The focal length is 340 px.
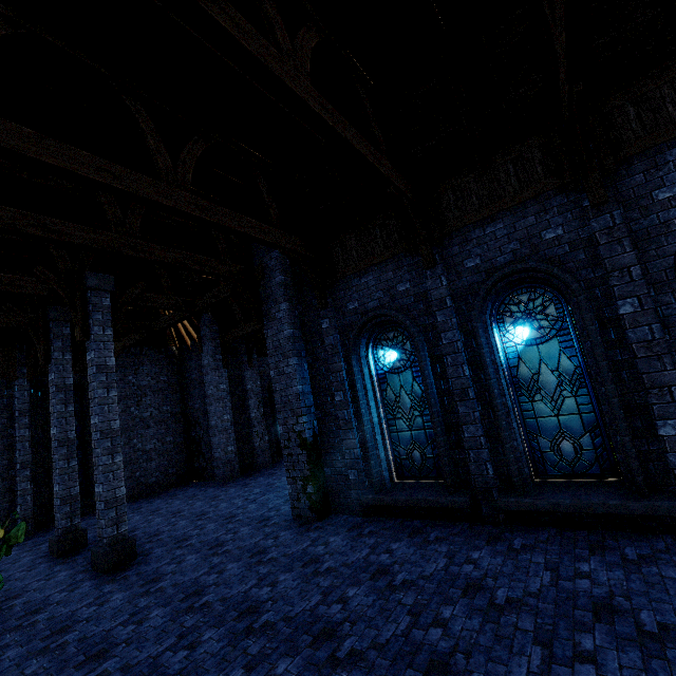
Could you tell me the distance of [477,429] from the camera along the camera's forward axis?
673 centimetres

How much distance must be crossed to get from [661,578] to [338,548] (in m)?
4.92

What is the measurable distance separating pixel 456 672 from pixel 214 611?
381cm

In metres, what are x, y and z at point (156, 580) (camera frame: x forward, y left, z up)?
(6.84, 3.66, -4.90)

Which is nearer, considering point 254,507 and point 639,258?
point 639,258

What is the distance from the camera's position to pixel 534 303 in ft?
21.7

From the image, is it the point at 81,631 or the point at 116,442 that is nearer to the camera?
the point at 81,631

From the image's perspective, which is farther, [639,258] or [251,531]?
[251,531]

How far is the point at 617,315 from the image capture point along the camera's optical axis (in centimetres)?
559

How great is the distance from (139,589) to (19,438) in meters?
10.3

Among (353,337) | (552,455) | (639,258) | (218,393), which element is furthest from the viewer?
(218,393)

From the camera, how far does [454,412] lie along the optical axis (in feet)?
23.2

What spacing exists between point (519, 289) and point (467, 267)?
3.60 ft

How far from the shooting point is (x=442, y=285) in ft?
23.7

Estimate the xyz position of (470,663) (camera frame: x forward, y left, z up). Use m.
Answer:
(3.54, -1.39, -3.41)

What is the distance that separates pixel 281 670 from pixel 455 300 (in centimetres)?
645

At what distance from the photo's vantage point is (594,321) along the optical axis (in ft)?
18.3

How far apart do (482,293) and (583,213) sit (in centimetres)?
208

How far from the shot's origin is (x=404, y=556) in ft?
19.6

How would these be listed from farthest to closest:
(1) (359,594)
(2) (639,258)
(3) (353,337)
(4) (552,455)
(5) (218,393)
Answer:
1. (5) (218,393)
2. (3) (353,337)
3. (4) (552,455)
4. (2) (639,258)
5. (1) (359,594)

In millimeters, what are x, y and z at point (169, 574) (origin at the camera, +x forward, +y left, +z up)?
(7020, 3499, -4903)

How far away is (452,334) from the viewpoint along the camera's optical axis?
7.07 metres

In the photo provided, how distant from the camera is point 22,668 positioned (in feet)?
15.9
